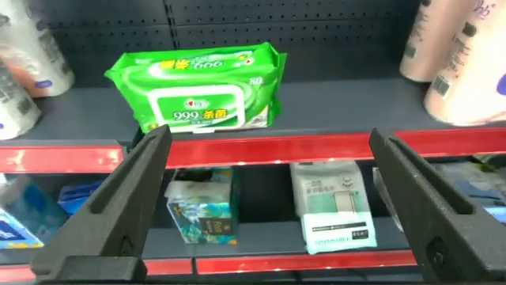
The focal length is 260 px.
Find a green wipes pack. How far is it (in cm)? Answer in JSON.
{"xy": [199, 90], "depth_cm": 30.8}
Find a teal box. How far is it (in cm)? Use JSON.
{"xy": [201, 193], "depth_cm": 53.9}
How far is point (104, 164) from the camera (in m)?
0.36
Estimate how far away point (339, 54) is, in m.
0.54
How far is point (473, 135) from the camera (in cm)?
36.5
